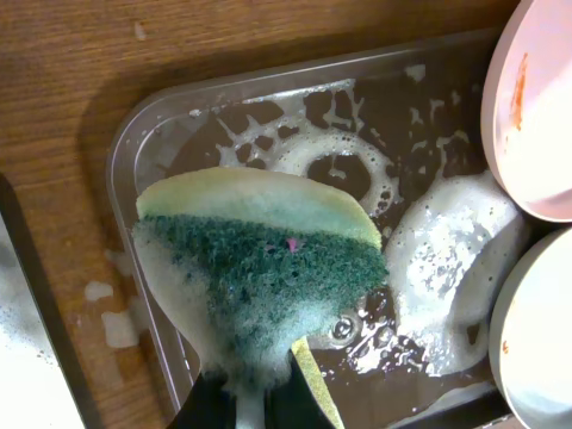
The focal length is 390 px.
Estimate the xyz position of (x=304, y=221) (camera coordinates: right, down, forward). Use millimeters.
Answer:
(4, 1, 82)

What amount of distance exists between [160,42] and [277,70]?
6.6 centimetres

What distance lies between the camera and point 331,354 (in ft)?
0.921

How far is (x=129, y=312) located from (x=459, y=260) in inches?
9.31

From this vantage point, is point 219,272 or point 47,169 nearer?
point 219,272

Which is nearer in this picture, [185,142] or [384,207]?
[185,142]

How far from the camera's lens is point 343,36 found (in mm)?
234

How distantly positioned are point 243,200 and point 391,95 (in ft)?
0.646

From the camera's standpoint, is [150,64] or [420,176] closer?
[150,64]

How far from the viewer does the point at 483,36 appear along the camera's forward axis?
254mm

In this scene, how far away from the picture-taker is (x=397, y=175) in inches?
10.42

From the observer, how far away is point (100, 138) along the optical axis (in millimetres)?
204

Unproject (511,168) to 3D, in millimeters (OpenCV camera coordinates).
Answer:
(157, -32, 283)

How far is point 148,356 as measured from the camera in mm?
241

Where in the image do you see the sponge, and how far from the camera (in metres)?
(260, 268), 0.075 metres

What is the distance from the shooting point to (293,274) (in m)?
0.077

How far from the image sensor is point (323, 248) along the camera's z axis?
0.080 meters

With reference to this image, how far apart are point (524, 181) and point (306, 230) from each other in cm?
26.9
